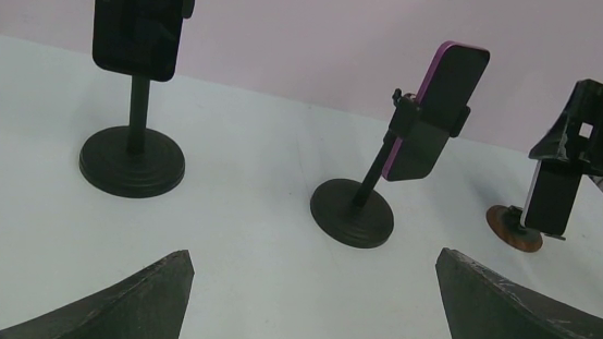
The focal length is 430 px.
Right now, the black phone stand at column 347, row 207 is 388 mm from the gripper tips.
